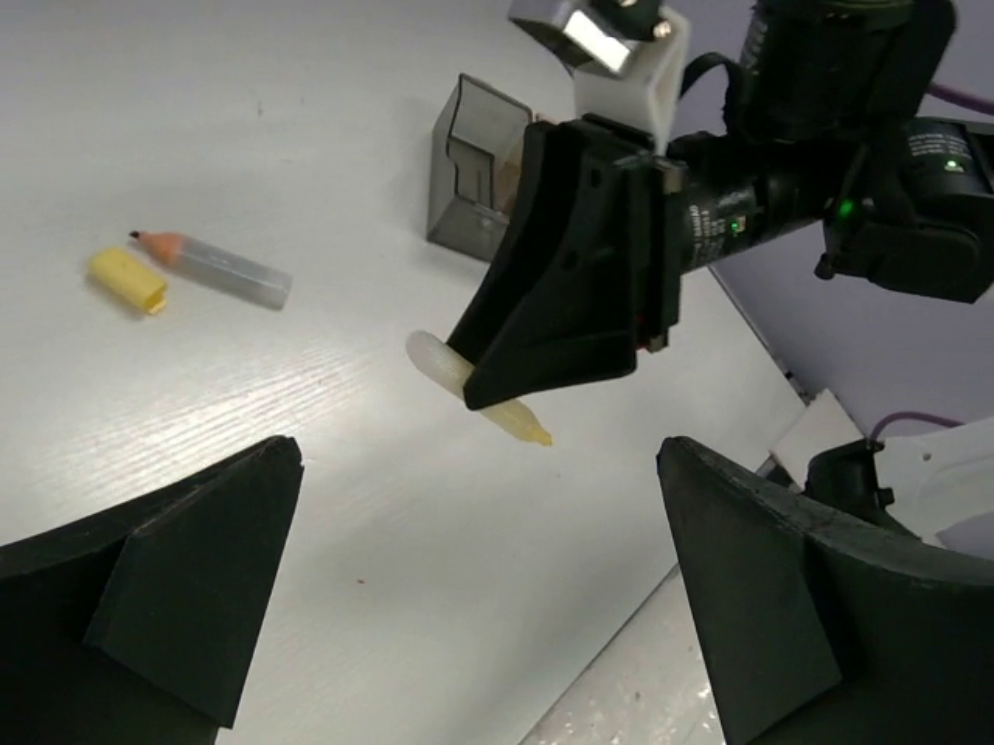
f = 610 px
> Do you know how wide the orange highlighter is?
roughly 2.6 cm
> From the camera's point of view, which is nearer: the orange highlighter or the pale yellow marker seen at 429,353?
the pale yellow marker
